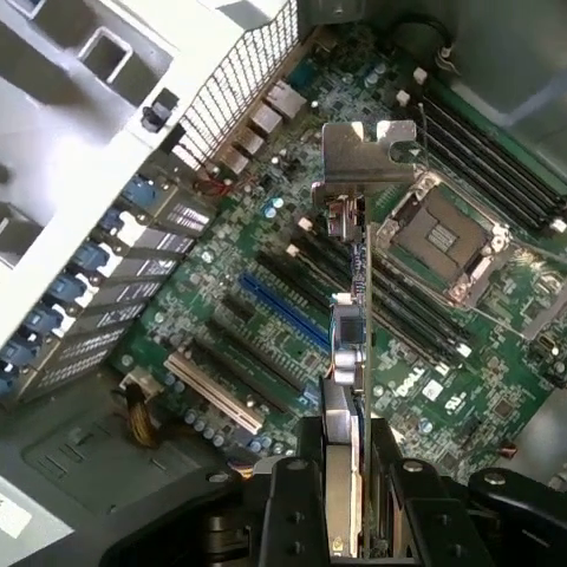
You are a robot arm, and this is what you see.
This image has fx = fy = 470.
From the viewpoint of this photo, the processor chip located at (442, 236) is 34.7 cm away.
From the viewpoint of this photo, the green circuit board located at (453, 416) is 35.3 cm away.
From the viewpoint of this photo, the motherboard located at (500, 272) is 34.8 cm away.
